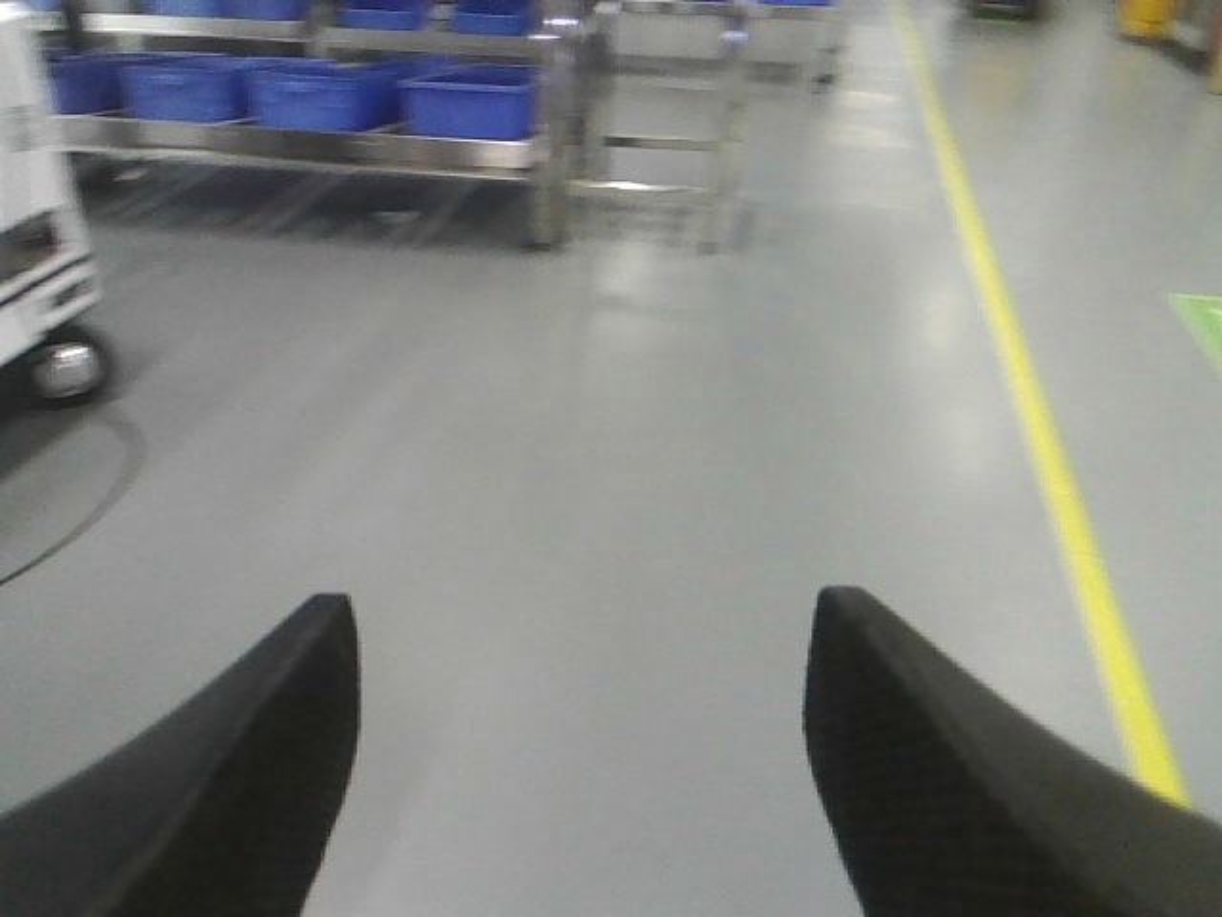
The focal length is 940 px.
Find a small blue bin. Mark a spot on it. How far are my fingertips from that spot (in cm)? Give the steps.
Where the fingertips would meet: pixel (590, 649), depth ~ 12.0 cm
Small blue bin: pixel (482, 100), depth ~ 268.0 cm
Forward = object depth - fingertip depth = 268.0 - 12.0 = 256.0 cm
Right of the fingertips ~ -30.1 cm
Down from the fingertips ~ -92.3 cm
Straight-line distance = sqrt(forward**2 + right**2 + down**2) = sqrt(256.0**2 + (-30.1)**2 + (-92.3)**2) = 273.8 cm
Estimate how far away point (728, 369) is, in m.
2.311
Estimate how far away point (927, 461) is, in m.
1.965
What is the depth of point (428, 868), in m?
1.181
